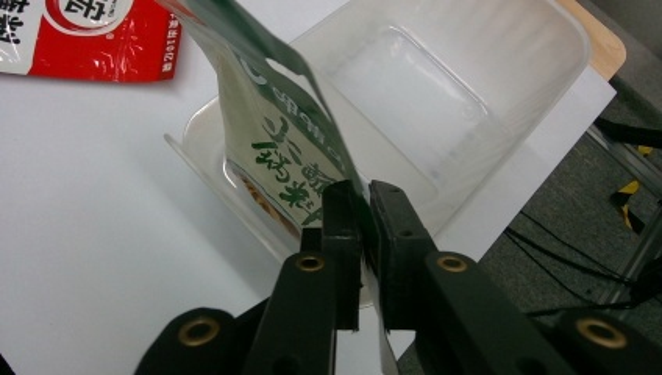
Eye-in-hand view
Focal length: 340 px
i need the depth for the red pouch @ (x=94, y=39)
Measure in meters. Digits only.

0.252

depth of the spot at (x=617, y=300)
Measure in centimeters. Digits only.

96.3

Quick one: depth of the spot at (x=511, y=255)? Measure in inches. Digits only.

37.7

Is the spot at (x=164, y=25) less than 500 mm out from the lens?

Yes

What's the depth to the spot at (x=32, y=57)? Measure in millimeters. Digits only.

242

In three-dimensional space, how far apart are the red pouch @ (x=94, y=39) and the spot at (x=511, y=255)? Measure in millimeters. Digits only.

1033

